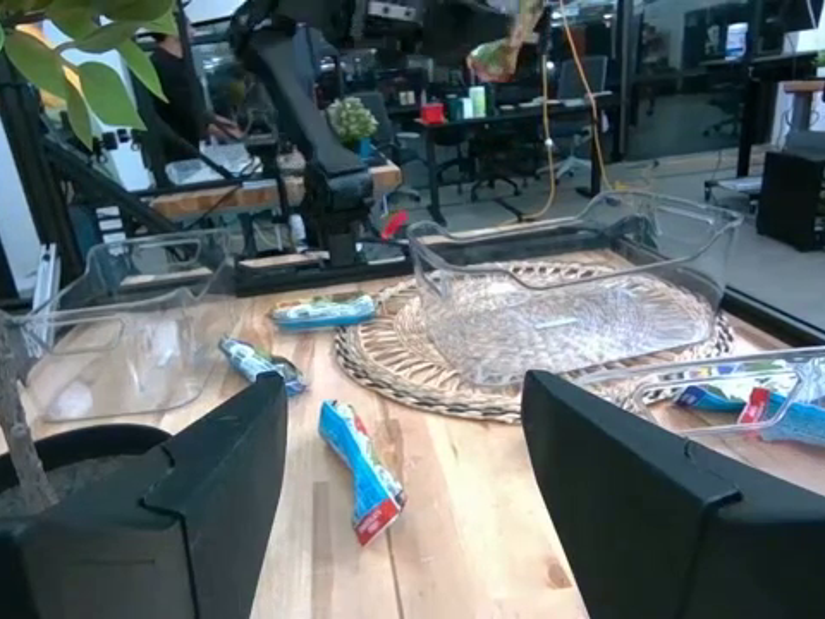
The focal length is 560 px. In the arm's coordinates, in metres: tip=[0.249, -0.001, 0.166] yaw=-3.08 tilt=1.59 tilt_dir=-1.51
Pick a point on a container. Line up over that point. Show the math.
Container: pixel (781, 387)
Going straight down, the gripper lands: below the image
Error right in the image ≈ 0.255 m
Error up in the image ≈ 0.247 m
Image right, in the arm's axes = (cos(yaw), sin(yaw)) = (cos(-3.08), sin(-3.08)) = (-0.998, -0.062)
Image up, in the arm's axes = (-sin(yaw), cos(yaw)) = (0.062, -0.998)
Move = error right × image right + error up × image up = 0.255 × (-0.998, -0.062) + 0.247 × (0.062, -0.998) = (-0.239, -0.262) m
Target = tip + move = (0.249, -0.001) + (-0.239, -0.262) = (0.010, -0.263) m
Length of the move = √((-0.239)² + (-0.262)²) = 0.355 m
Lined up before the move (within 0.02 m)? 0.355 ≥ 0.02, so no
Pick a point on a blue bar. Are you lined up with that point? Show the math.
Blue bar: pixel (363, 463)
Going straight down, the gripper lands: below the image
Error right in the image ≈ -0.034 m
Error up in the image ≈ 0.195 m
Image right, in the arm's axes = (cos(yaw), sin(yaw)) = (cos(-3.08), sin(-3.08)) = (-0.998, -0.062)
Image up, in the arm's axes = (-sin(yaw), cos(yaw)) = (0.062, -0.998)
Move = error right × image right + error up × image up = -0.034 × (-0.998, -0.062) + 0.195 × (0.062, -0.998) = (0.046, -0.193) m
Target = tip + move = (0.249, -0.001) + (0.046, -0.193) = (0.295, -0.194) m
Length of the move = √(0.046² + (-0.193)²) = 0.198 m
Lined up (within 0.02 m)? 0.198 ≥ 0.02, so no
